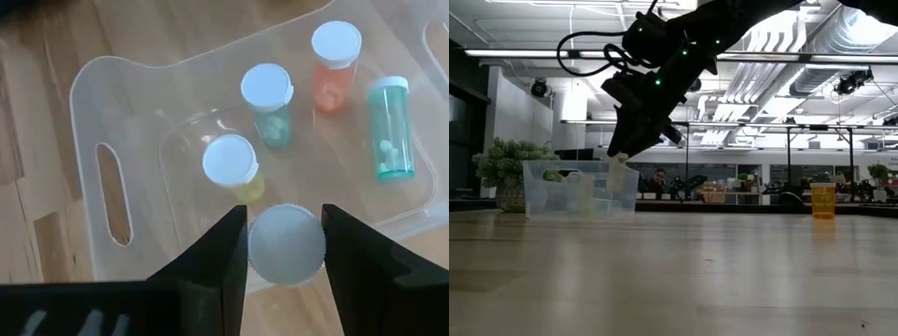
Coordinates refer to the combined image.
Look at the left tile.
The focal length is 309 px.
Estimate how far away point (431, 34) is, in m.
0.22
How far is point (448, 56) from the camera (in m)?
0.21
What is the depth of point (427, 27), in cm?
21.9
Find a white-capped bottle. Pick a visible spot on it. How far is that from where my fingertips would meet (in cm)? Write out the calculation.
Where the fingertips would meet: at (290, 216), depth ≈ 10.9 cm
White-capped bottle: at (283, 243), depth ≈ 9.1 cm
Forward = object depth − fingertip depth = 9.1 − 10.9 = -1.8 cm
Right of the fingertips ≈ -0.3 cm
Down from the fingertips ≈ 0.5 cm
Straight-line distance = √(forward² + right² + down²) = √((-1.8)² + (-0.3)² + 0.5²) = 1.9 cm
